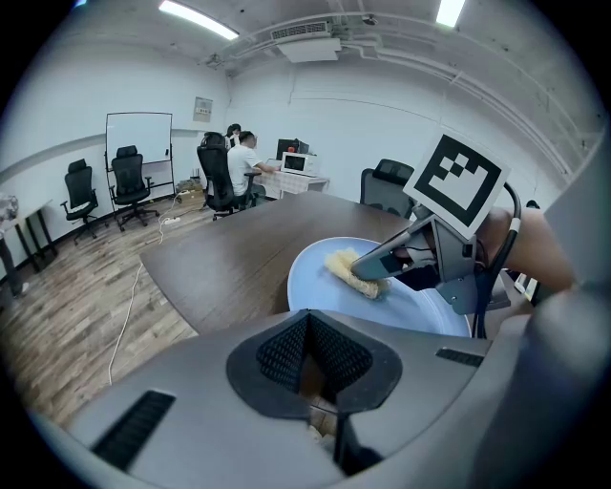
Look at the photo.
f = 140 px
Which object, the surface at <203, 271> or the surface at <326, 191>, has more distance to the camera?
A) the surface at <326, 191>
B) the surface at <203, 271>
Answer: A)
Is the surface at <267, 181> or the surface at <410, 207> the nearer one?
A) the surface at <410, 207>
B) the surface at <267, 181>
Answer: A)
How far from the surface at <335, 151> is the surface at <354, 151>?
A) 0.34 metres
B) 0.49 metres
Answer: A)
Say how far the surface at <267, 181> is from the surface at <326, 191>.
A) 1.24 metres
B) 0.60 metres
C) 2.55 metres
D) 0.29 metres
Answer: A)
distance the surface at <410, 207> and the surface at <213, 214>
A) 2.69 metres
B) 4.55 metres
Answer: A)
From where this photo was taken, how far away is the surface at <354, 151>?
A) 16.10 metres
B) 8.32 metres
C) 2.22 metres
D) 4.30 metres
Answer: C)
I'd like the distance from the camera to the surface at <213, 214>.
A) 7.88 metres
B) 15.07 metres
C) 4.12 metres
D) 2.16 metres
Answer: D)
